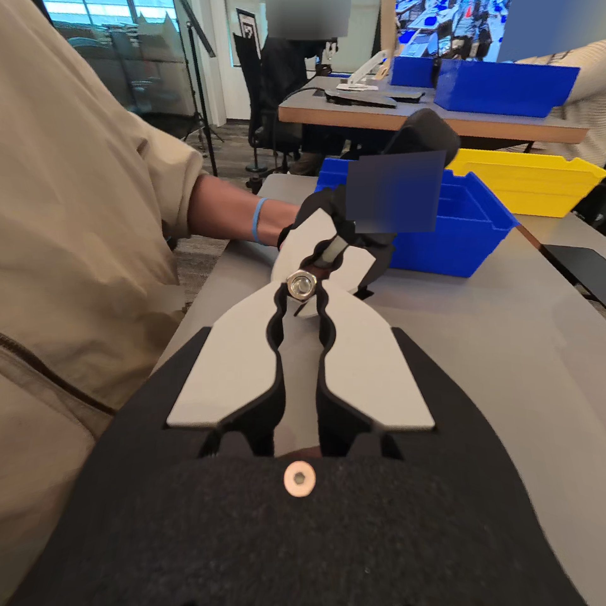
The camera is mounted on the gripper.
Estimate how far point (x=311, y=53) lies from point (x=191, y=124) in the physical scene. Approximately 264.3 cm.
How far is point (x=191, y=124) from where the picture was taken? It's 370.4 cm away.
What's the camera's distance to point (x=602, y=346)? About 32.5 cm from the camera.
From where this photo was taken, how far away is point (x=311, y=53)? 183.4 cm.
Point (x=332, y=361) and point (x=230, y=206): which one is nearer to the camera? Point (x=332, y=361) is nearer the lens.
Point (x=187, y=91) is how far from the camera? 357.4 cm, roughly.
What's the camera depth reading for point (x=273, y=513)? 4.5 cm or so.
